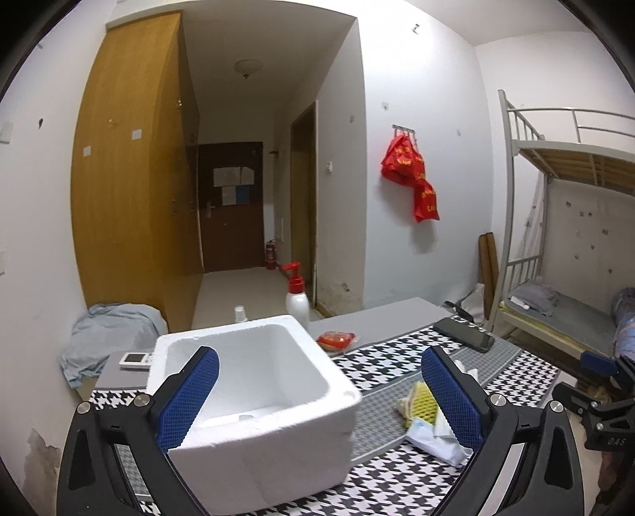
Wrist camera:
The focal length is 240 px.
- Does the camera see point column 264, row 128 at a greater distance than the white foam box at column 274, row 357?
Options: No | Yes
- Yes
- Which of these two is further from the camera: the remote at column 135, row 359, point column 306, row 364?
Options: point column 306, row 364 | the remote at column 135, row 359
- the remote at column 135, row 359
- Could you check which is nearer to the camera, point column 174, row 153 or point column 124, row 315?
Options: point column 124, row 315 | point column 174, row 153
- point column 124, row 315
- In this image, which is closer: point column 201, row 441 or point column 165, row 250?
Options: point column 165, row 250 | point column 201, row 441
- point column 201, row 441
- What's the 3D distance the white foam box at column 274, row 357 to the remote at column 135, row 359?
Options: 14.3 in | 23.6 in
- 14.3 in
- For this image, determine the depth of point column 446, row 250.
Options: 71.6 in | 147.9 in | 102.9 in
- 71.6 in
- How much is the distance from point column 264, row 128 to point column 446, row 250?
Options: 129.3 in | 282.1 in | 615.4 in
- 129.3 in
